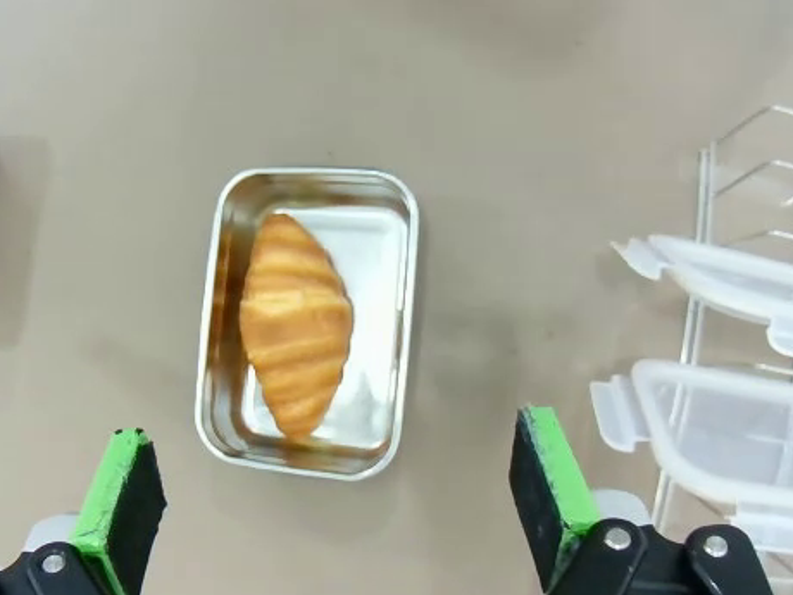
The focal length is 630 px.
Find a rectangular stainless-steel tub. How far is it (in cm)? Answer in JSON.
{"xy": [361, 214], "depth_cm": 42.6}
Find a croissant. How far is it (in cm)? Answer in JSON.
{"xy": [295, 306], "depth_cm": 37.9}
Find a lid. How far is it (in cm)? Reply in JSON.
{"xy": [740, 438], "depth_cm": 34.6}
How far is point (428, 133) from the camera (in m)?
0.42
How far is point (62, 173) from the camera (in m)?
0.49
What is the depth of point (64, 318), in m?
0.47
